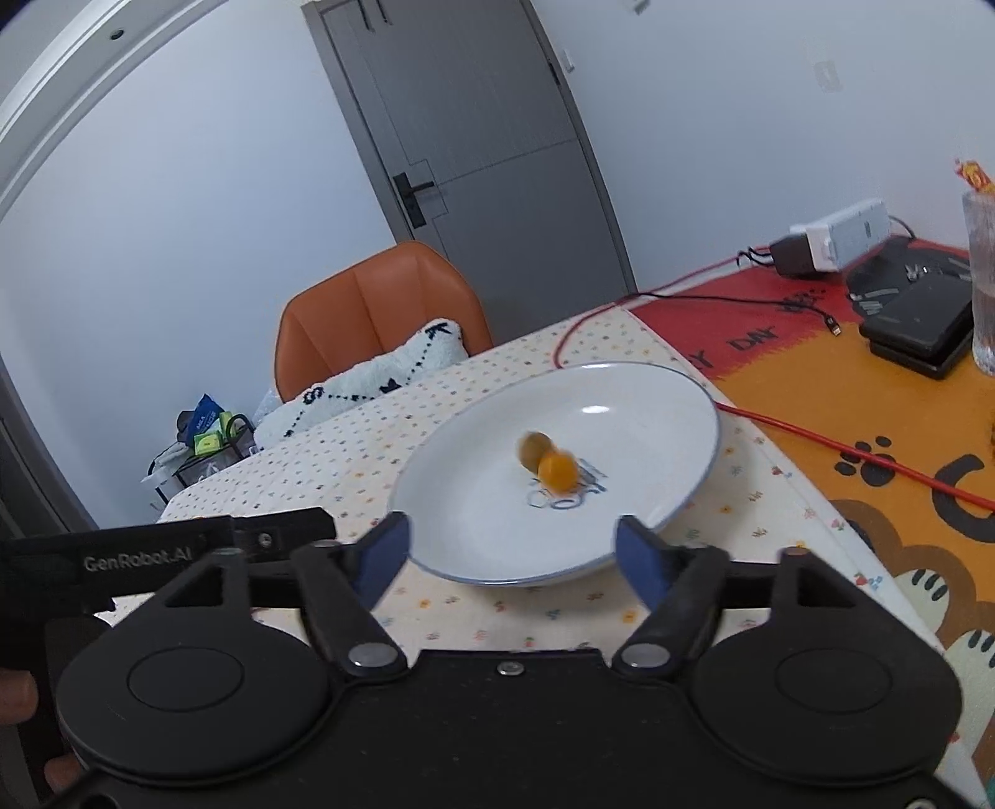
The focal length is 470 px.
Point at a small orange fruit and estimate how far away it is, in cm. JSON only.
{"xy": [558, 467], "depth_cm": 27.9}
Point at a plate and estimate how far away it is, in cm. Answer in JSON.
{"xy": [640, 428], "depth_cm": 30.2}
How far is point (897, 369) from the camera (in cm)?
26.0
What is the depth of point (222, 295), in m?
1.74
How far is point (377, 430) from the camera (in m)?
0.51
